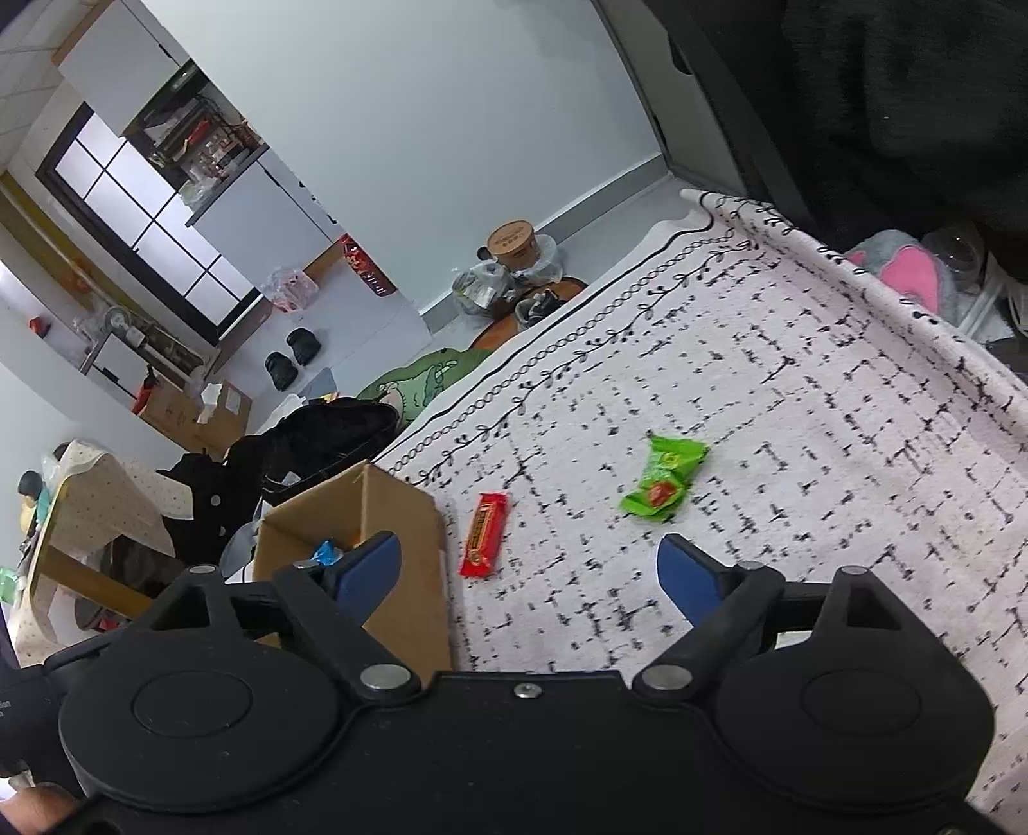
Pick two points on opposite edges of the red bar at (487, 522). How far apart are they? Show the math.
Actual size ~ 7.0 cm
Opposite edges: (474, 577), (495, 492)
Size in the image = sqrt((495 - 474)**2 + (577 - 492)**2) = 88 px
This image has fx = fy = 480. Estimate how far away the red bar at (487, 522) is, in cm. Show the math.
Depth = focal length * actual size / size in the image = 480 * 7.0 / 88 = 38.2 cm
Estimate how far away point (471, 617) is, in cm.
34.3
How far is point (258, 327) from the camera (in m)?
2.45
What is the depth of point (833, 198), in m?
0.27
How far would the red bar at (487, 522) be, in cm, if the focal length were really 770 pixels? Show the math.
Depth = focal length * actual size / size in the image = 770 * 7.0 / 88 = 61.2 cm
